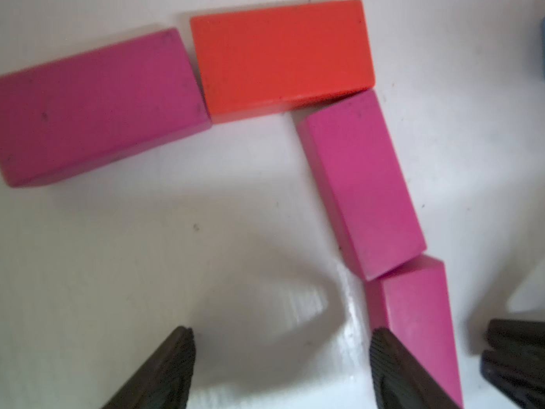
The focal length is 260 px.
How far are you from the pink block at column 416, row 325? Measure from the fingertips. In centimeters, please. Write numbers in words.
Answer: five centimetres
